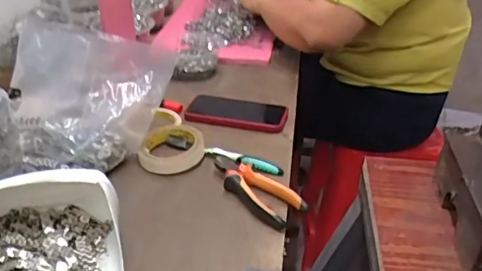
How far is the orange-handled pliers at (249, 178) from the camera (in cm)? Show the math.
Opposite edges: (218, 155), (305, 210)
Actual size across the view ≈ 13.8 cm
Apparent size = √((305 − 218)² + (210 − 155)²) = 103 px
Focal length ≈ 480 px
Depth = focal length × actual size ÷ apparent size = 480 × 13.8 ÷ 103 = 64.3 cm
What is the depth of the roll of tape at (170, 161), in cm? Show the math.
Opposite edges: (137, 152), (204, 152)
Actual size across the view ≈ 10.0 cm
Apparent size = 204 − 137 = 67 px
Depth = focal length × actual size ÷ apparent size = 480 × 10.0 ÷ 67 = 71.6 cm
